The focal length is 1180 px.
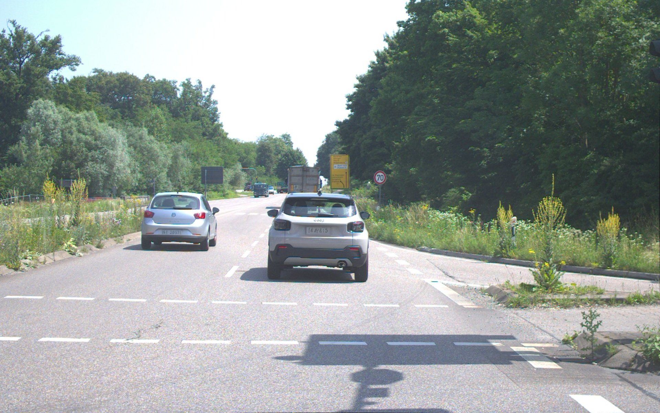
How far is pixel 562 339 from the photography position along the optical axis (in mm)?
13101

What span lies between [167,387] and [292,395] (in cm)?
104

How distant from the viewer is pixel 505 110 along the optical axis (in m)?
43.2

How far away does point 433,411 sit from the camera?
8.51 m

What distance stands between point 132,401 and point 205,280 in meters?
11.8

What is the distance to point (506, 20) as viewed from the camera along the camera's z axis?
44.2 meters

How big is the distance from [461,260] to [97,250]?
8.98m

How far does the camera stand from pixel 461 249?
3098 centimetres

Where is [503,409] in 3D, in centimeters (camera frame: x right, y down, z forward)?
(129, 150, 865)

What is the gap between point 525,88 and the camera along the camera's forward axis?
45612 mm

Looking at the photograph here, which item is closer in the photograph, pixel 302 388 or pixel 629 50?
pixel 302 388

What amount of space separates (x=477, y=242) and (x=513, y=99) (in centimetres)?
1391

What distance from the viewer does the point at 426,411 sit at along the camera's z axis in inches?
339

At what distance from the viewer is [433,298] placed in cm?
1817

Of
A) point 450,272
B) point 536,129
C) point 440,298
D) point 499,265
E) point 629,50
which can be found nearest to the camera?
point 440,298

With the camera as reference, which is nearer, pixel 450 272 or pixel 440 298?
pixel 440 298

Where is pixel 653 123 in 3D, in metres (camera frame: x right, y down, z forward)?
(10.37, -2.48, 37.44)

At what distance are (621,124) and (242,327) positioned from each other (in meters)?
26.5

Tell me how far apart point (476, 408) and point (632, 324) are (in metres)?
6.56

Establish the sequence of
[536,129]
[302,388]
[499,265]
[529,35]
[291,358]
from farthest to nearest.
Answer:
[529,35], [536,129], [499,265], [291,358], [302,388]

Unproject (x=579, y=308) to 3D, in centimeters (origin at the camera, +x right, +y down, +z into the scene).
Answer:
(343, 144, 1606)

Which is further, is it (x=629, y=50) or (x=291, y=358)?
(x=629, y=50)

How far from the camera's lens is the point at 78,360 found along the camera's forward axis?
1087cm
